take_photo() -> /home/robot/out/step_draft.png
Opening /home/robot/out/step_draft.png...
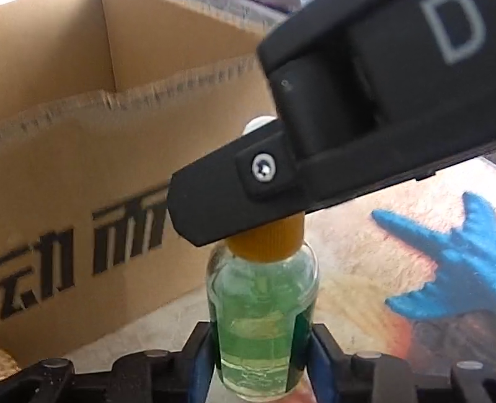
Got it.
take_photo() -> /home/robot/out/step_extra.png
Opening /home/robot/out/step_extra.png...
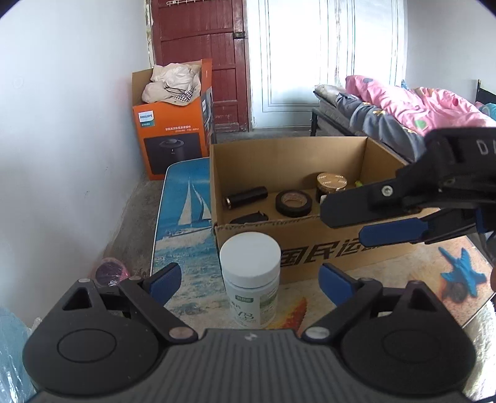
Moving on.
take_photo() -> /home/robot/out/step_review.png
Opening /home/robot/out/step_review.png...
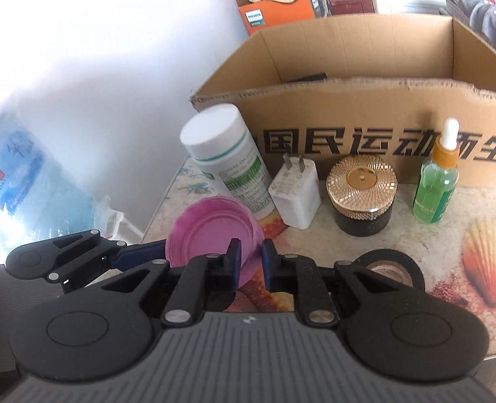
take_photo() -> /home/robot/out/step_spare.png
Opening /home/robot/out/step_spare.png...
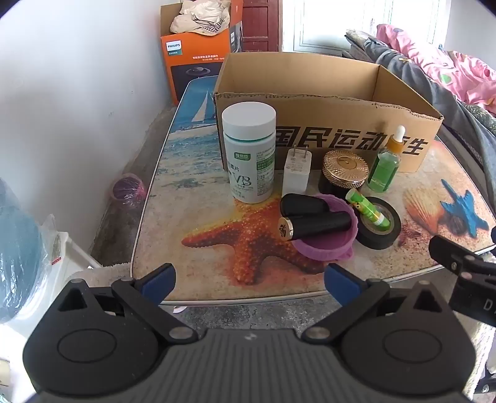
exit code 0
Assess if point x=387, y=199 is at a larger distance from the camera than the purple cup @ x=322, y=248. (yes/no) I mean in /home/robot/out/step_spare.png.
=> yes
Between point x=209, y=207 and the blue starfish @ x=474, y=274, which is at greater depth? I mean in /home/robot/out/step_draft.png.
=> blue starfish @ x=474, y=274
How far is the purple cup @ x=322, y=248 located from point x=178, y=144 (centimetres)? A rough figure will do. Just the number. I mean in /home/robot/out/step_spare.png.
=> 28
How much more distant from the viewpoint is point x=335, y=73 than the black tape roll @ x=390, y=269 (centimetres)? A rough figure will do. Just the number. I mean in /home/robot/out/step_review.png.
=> 18
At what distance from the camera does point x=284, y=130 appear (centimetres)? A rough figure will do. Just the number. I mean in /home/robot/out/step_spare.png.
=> 26
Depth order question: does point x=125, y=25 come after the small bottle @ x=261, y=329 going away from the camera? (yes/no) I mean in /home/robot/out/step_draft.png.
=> yes
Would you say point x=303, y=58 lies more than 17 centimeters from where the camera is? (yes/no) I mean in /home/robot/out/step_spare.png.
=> yes
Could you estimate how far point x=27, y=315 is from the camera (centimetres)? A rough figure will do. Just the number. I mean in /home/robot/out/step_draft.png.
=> 16
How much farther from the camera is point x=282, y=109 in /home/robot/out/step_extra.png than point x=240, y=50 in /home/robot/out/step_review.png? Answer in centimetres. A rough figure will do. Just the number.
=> 176
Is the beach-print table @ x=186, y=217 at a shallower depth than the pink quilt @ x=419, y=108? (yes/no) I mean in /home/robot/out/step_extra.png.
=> yes
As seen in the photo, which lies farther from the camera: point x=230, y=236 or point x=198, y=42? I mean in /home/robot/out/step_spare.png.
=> point x=198, y=42
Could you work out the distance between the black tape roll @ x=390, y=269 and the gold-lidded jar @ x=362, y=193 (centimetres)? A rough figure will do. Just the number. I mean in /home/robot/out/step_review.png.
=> 6
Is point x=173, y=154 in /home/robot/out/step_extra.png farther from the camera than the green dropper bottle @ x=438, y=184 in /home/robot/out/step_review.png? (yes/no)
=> yes
